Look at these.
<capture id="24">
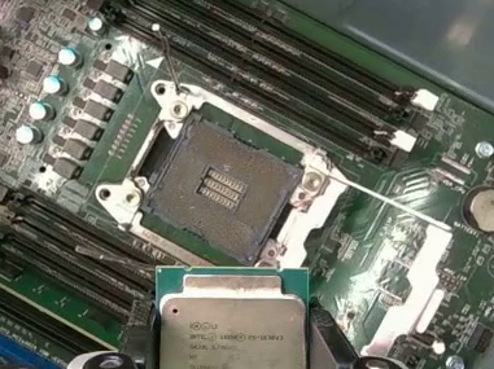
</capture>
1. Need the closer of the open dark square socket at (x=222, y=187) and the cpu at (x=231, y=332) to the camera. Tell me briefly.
Should be the cpu.
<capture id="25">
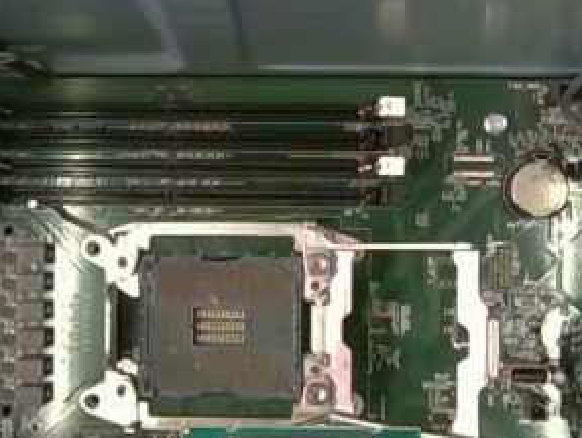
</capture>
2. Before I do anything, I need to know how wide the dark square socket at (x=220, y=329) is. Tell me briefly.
Just about 5.7 centimetres.
